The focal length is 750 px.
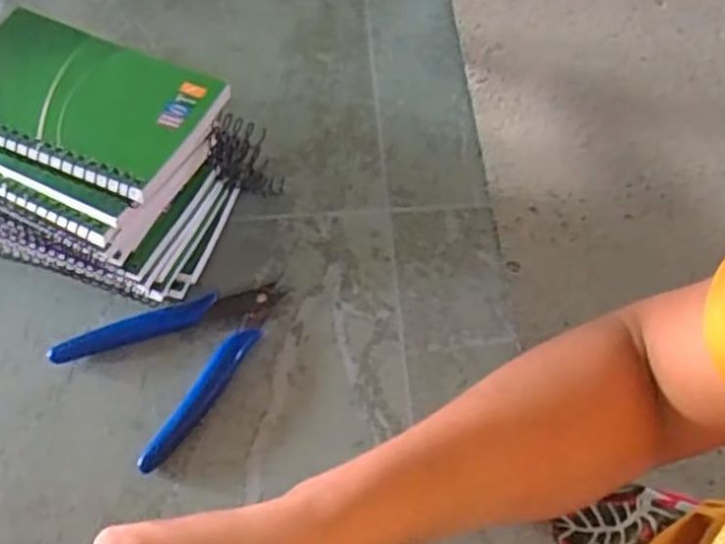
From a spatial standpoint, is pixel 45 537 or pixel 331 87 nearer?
pixel 45 537

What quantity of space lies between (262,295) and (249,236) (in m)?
0.048

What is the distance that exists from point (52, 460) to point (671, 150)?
1.677 metres

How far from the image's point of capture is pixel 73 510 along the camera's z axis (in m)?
0.362

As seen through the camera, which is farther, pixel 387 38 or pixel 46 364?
pixel 387 38

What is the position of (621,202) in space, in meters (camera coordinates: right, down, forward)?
(0.566, -0.152, 1.636)

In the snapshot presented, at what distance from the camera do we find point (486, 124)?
1.704 m

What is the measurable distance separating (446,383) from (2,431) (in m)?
0.229

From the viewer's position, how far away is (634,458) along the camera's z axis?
34.7cm

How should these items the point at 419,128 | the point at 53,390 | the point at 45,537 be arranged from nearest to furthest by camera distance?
the point at 45,537
the point at 53,390
the point at 419,128

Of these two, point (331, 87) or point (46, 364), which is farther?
point (331, 87)

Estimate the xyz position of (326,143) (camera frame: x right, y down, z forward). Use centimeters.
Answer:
(-2.3, -8.4, 49.1)

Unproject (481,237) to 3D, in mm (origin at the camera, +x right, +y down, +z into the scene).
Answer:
(72, -21, 452)

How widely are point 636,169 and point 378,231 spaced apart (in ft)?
4.613

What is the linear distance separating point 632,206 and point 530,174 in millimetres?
236

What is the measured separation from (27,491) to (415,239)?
247mm

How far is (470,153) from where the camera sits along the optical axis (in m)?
0.490

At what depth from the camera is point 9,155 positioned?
1.177 feet

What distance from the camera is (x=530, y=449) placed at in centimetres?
31.8

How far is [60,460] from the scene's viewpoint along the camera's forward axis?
375 millimetres

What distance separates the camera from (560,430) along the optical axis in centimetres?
32.8

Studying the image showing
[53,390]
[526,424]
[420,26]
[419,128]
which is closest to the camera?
[526,424]

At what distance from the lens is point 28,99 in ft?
1.242
